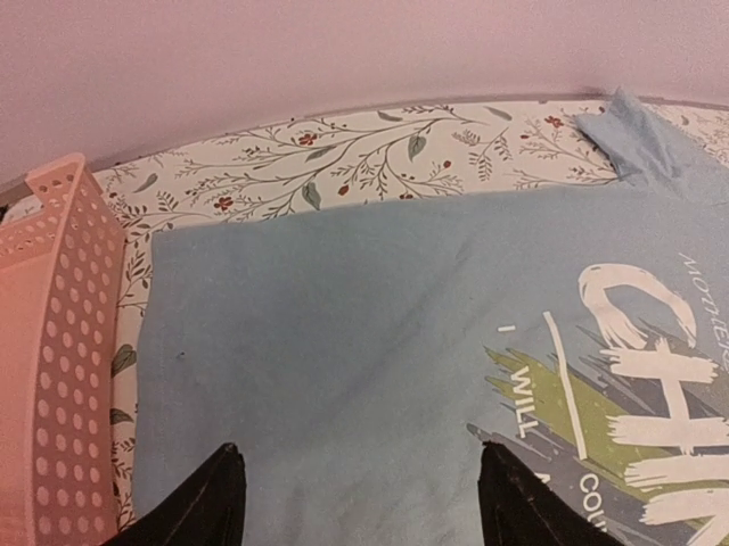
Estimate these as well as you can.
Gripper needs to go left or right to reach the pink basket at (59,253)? The lateral correction needed for the pink basket at (59,253) is to the left.
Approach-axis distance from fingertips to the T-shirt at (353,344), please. To be level with the T-shirt at (353,344), the gripper must still advance 123mm.
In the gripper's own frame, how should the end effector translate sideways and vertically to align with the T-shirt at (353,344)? The sideways and vertical offset from the gripper's axis to the T-shirt at (353,344) is 5mm left and 51mm down.
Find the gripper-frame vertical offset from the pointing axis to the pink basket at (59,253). From the hand camera's perspective, the pink basket at (59,253) is offset from the gripper centerline by 17mm up.
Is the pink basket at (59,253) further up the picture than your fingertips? Yes.
